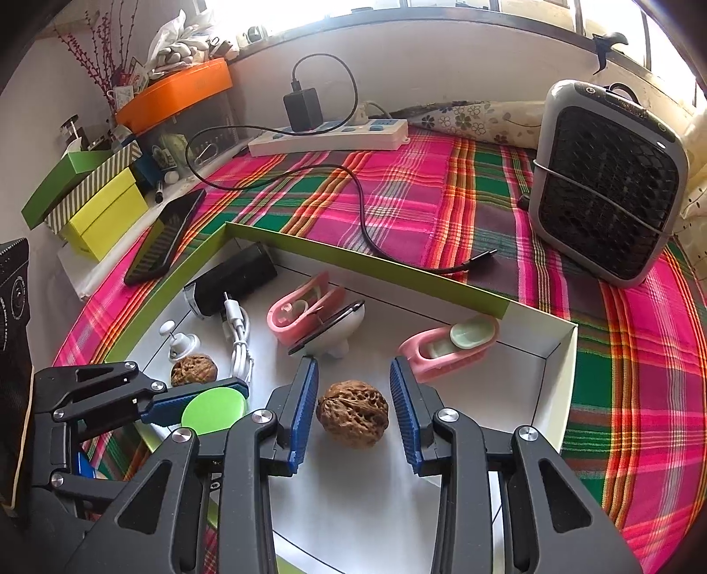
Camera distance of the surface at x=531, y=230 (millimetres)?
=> 185
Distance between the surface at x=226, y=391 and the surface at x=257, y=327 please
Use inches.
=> 2.4
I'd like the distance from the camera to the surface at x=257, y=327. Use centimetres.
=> 16.7
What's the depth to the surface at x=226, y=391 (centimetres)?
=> 11.1
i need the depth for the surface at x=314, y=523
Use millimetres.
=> 92
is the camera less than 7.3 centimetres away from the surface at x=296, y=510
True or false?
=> false
